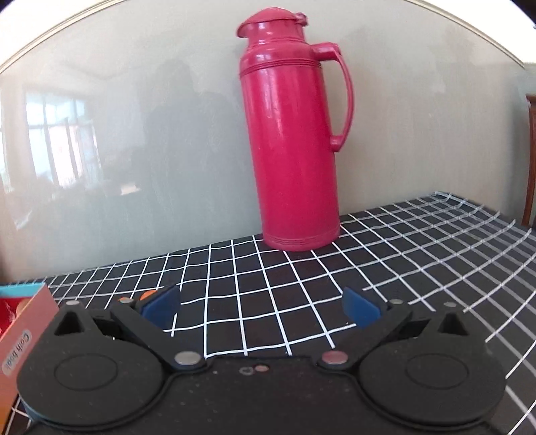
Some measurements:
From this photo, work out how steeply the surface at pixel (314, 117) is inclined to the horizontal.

about 89 degrees

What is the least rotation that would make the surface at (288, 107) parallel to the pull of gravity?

about 0 degrees

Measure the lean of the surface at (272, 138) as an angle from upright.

about 1 degree

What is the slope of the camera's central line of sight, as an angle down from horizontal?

about 20 degrees

